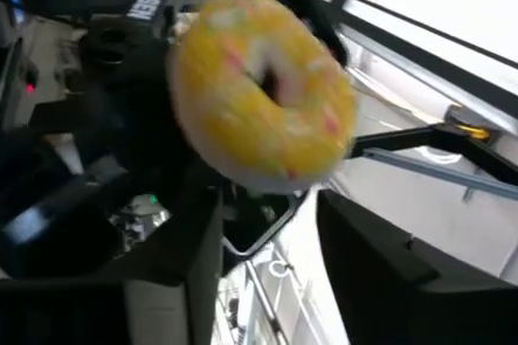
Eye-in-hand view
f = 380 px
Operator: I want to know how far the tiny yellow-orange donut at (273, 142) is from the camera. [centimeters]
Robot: 8.3 centimeters
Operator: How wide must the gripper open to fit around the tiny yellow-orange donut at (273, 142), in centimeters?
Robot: 4.8 centimeters
